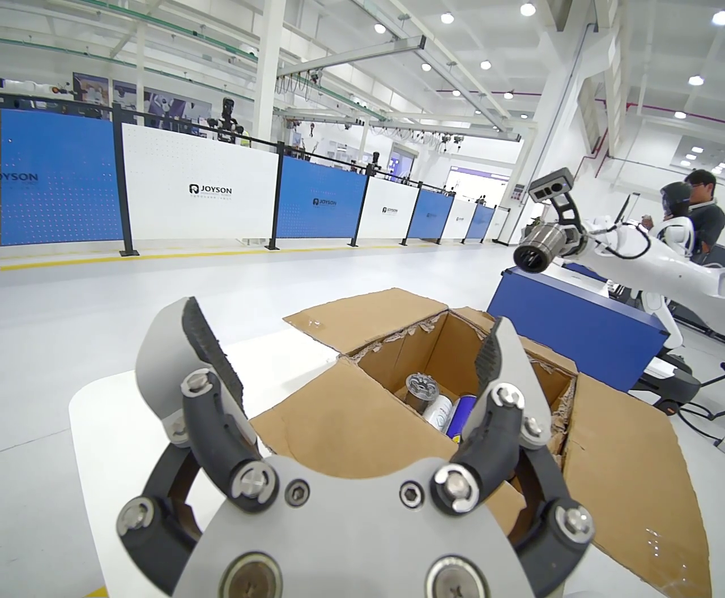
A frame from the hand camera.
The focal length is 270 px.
**Question:** Is the spot at pixel (514, 63) nearer than 3 m to the camera or not? Write 1 for yes and 0 for no.
**Answer:** 0

**Question:** What's the distance from my viewpoint to the fence panels at (193, 187) (m)?
**Answer:** The fence panels at (193, 187) sits about 2.43 m away.

**Question:** checking depth order, the spot at pixel (267, 22) or the spot at pixel (436, 139) nearer the camera?
**Answer:** It looks like the spot at pixel (267, 22) is nearer.

**Question:** depth of the spot at pixel (585, 237)
I need it in m.
**Answer:** I'd estimate 0.48 m.

